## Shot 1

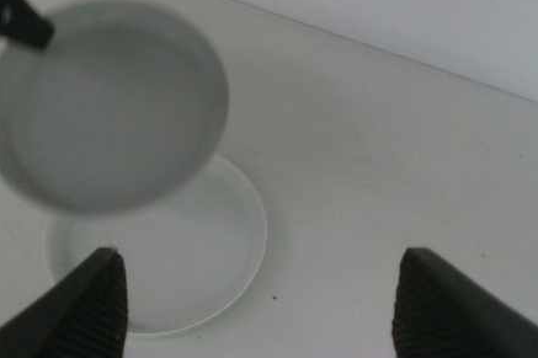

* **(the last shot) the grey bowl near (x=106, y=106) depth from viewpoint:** 0.44 m
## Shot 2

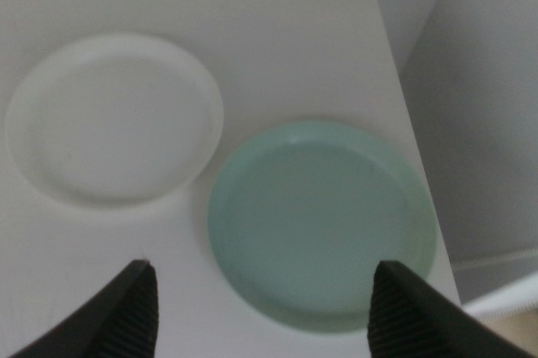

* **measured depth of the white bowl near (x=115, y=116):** 0.46 m
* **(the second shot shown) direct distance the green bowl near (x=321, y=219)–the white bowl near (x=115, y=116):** 0.21 m
